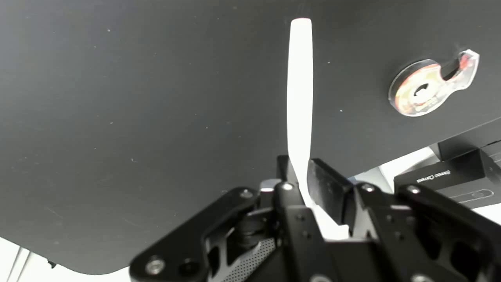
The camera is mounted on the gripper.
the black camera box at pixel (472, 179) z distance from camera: 596 mm
